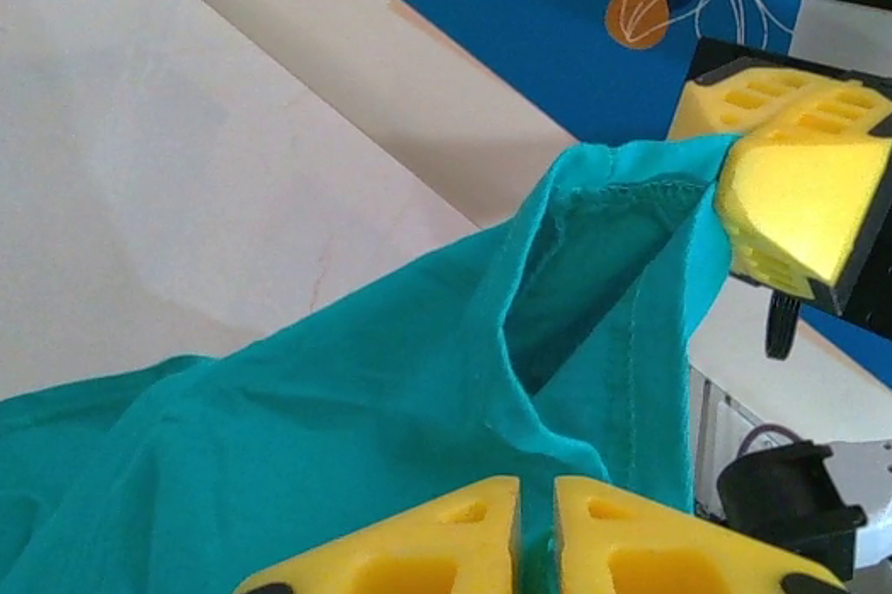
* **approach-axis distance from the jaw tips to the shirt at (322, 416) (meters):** 0.046
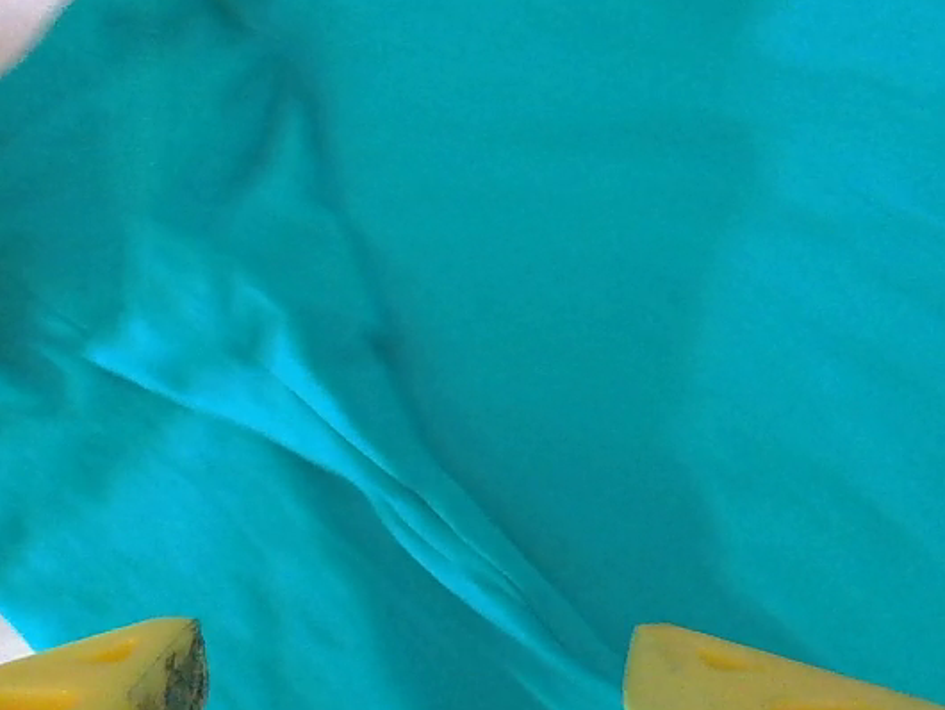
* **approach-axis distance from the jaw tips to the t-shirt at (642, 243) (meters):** 0.110
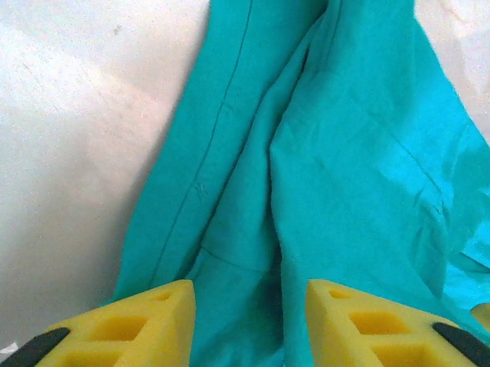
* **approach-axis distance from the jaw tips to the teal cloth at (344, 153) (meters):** 0.076
